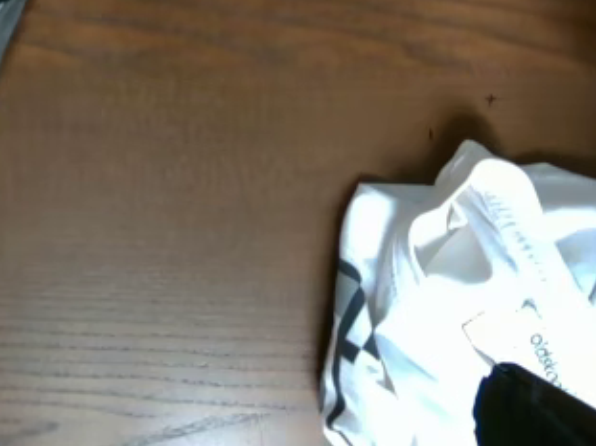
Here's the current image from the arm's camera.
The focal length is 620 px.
What distance separates the spot at (560, 156) from the camera? Use mm. Answer in a sentence. From where the picture was taken, the spot at (560, 156) is about 352 millimeters away.
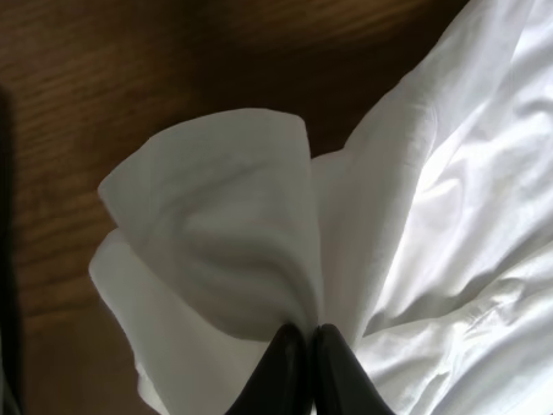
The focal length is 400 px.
What distance separates the spot at (547, 205) from the camera? Use mm. Answer in a sentence. From where the picture was taken, the spot at (547, 205) is about 241 millimeters away.
